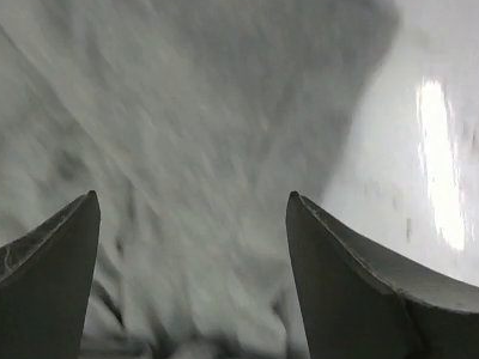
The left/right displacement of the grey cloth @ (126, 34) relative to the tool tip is 3.3 centimetres to the left.
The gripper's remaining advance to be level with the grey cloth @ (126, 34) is 11.1 centimetres.
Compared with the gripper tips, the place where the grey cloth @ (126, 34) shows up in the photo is higher.
